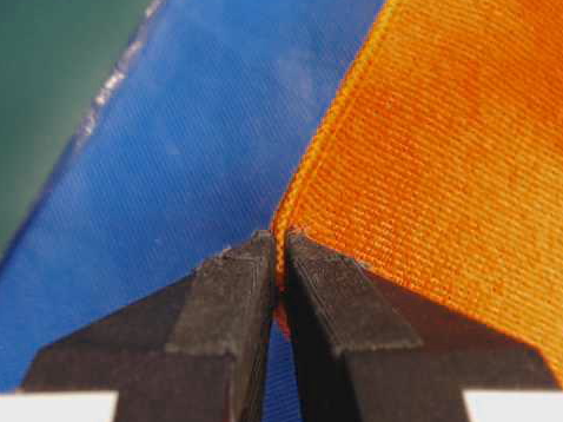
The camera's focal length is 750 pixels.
Operator: How far back from the lens is pixel (20, 85)? Roughly is fine. Write numbers in words.
Robot: Twenty-five centimetres
Operator: Could you figure out which of pixel (273, 393) and pixel (19, 118) is farther away?
Robot: Pixel (19, 118)
Operator: Looking at this photo, what's the depth of pixel (256, 100)? Roughly is fine. Write numbers in words.
Robot: Twenty-four centimetres
Operator: Pixel (552, 202) is how far from the camera? Roughly is fine. Write numbers in words.
Robot: Twenty centimetres
Operator: What's the camera depth reading for pixel (209, 202)? Roughly is fine. Write numbers in words.
Robot: Twenty-two centimetres
Operator: Give the depth of pixel (42, 83) relative to the camera. Roughly is fine. Write numbers in words.
Robot: Twenty-five centimetres
